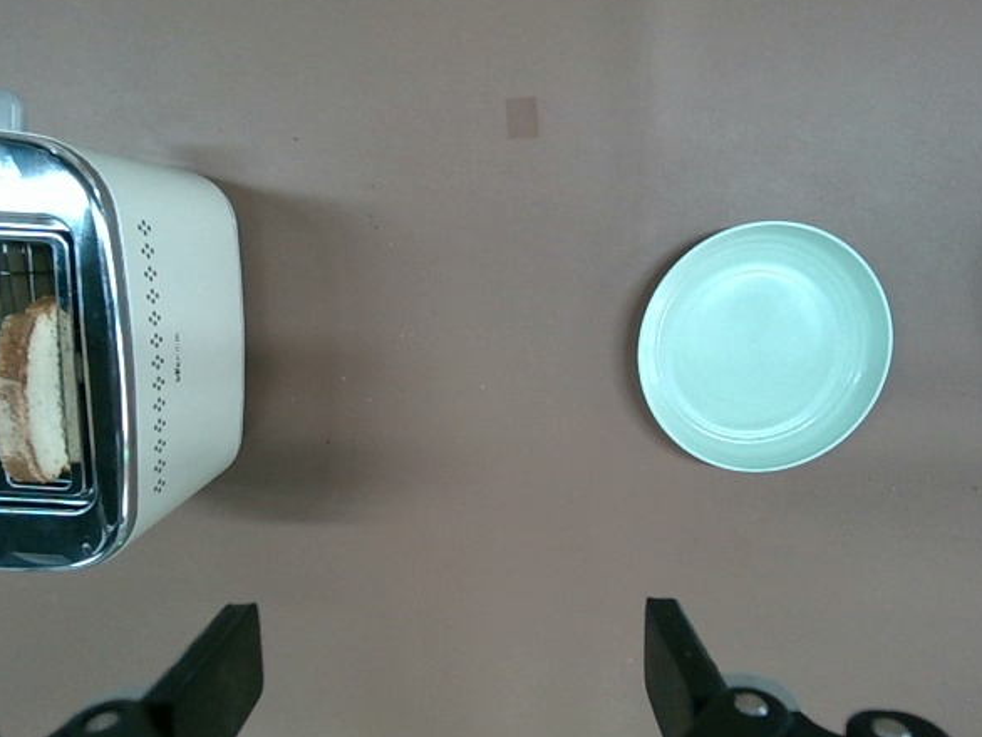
Considering the pale mint-green plate at [766, 339] and the slice at [29, 387], the one nearest the gripper tips turns out to be the slice.
Counting only the direction the gripper points, the toaster at [129, 242] is ahead of the jaw tips by 8 inches.
In this image, the toaster at [129, 242] sits on the gripper's left.
As shown by the wrist cam, the gripper reaches the toaster at [129, 242] in aim by moving up.
